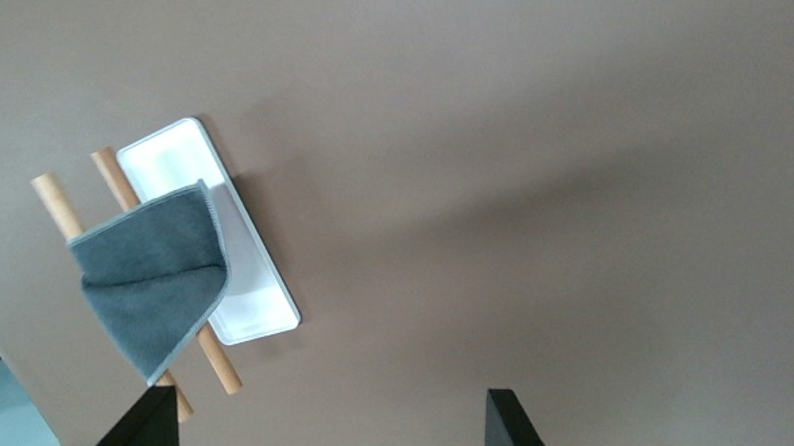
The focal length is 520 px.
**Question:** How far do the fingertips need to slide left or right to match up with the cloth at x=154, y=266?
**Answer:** 6.7 in left to line up with the cloth.

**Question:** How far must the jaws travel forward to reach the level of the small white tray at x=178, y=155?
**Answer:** I'd say 14.3 in.

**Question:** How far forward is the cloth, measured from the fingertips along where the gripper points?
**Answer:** Roughly 10.8 in.

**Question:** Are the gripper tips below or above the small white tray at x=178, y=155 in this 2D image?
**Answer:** In the 2D image, the gripper tips are below the small white tray at x=178, y=155.

